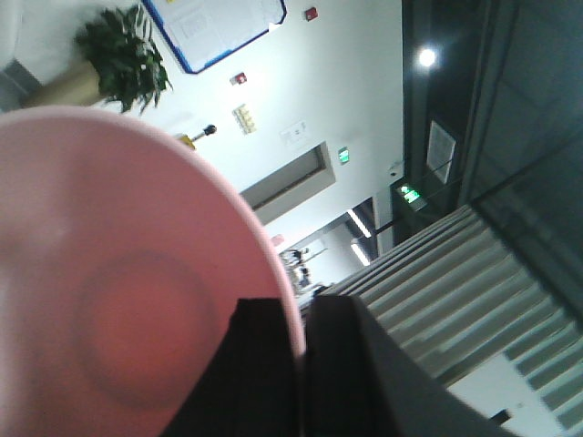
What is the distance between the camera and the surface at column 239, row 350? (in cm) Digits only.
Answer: 9.2
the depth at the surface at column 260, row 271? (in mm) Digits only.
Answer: 138
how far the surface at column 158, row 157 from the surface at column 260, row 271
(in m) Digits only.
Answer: 0.045
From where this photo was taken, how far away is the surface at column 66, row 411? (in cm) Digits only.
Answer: 15.4
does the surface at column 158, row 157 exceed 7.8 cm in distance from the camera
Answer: Yes
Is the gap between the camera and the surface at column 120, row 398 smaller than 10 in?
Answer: Yes
